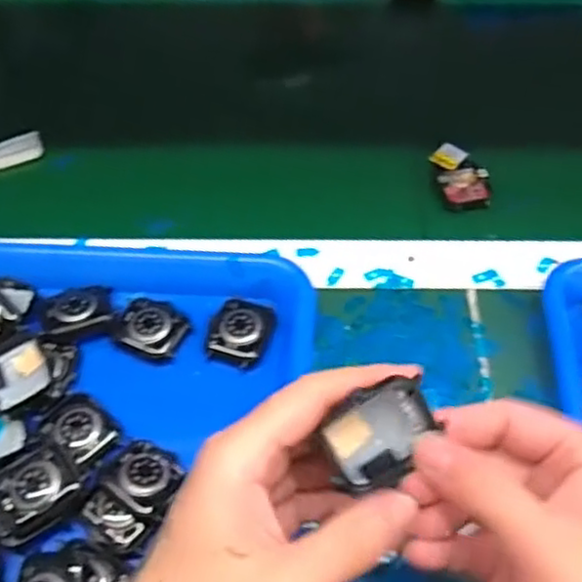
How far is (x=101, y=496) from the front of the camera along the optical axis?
1.166 feet

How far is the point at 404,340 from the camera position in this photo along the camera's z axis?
42.6 cm

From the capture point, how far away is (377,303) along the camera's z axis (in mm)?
440

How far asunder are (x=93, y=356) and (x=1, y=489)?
0.092 meters

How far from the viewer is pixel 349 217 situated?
67.6 cm

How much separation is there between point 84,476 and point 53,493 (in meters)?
0.017

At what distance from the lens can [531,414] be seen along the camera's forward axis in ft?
0.871

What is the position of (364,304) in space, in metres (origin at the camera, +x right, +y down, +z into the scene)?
(0.048, 0.009, 0.440)

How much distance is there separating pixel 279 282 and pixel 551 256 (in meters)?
0.186

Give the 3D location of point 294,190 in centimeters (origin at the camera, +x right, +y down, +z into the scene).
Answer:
(0.4, -10.0, 67.5)

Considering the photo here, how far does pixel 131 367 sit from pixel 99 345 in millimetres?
25

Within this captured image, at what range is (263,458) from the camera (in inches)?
9.67

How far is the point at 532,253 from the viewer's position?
45.7 centimetres

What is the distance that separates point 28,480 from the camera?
354mm

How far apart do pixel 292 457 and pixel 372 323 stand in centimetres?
17.4

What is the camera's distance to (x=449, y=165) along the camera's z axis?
19.63 inches

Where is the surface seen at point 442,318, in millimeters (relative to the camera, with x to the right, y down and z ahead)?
(98, 18, 433)
